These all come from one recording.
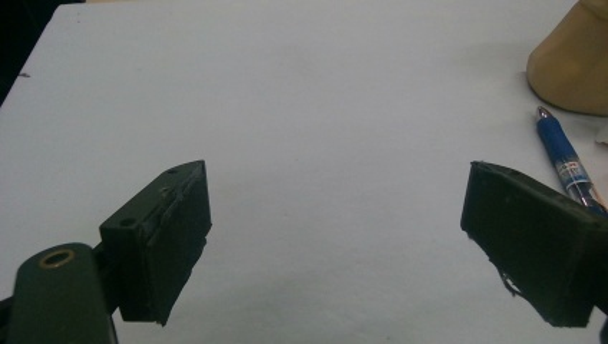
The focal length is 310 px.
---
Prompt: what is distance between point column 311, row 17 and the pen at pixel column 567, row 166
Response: I get 24.8 cm.

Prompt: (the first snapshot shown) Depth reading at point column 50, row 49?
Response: I'd estimate 24.7 cm.

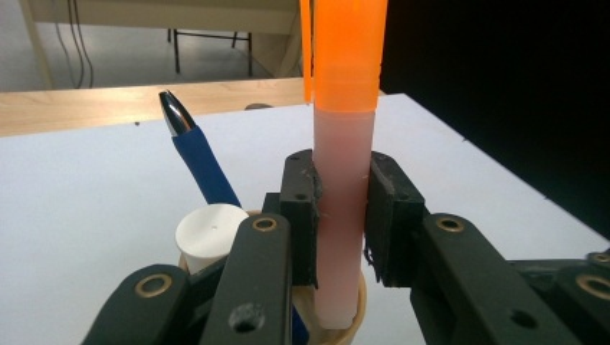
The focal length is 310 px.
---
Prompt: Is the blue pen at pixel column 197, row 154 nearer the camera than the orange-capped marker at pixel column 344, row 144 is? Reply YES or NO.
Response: NO

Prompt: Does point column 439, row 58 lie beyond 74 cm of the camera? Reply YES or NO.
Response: YES

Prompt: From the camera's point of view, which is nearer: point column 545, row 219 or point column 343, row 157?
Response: The nearer one is point column 343, row 157.

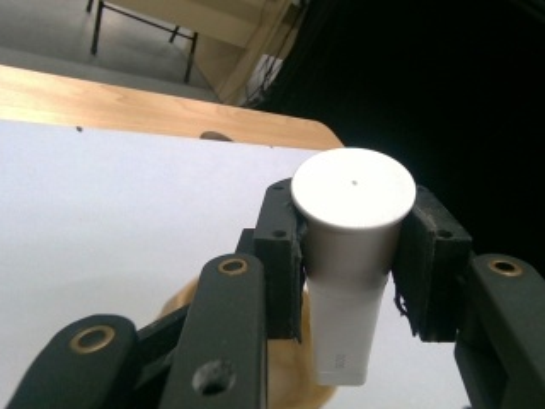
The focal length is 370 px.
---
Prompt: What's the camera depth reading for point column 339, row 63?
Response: 127.2 cm, roughly.

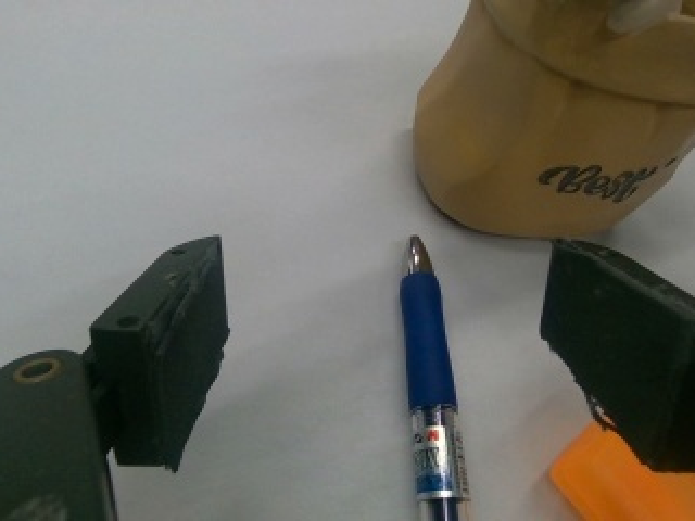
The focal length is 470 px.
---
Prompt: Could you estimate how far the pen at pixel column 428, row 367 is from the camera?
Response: Depth: 11.9 cm.

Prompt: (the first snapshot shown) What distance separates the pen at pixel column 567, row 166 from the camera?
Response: That's 17.8 cm.

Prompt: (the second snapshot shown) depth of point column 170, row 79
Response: Roughly 166.5 cm.

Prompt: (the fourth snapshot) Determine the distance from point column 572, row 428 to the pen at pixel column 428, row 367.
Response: 4.4 cm

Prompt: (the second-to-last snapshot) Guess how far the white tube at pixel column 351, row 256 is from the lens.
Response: Depth: 8.9 cm.

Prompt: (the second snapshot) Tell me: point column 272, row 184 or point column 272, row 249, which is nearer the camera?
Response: Point column 272, row 249 is closest.

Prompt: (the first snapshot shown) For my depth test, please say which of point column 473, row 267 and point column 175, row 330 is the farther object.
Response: Point column 473, row 267 is further away.

